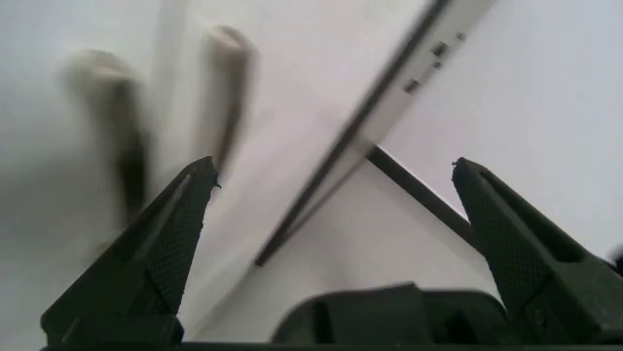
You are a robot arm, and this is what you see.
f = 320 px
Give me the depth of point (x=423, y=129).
93.4 cm
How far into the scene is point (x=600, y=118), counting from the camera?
72.7 cm
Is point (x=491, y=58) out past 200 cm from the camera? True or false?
False
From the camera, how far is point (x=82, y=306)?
6.6 cm
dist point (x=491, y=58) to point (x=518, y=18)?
9.7 cm
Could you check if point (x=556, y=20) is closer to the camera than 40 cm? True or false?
False
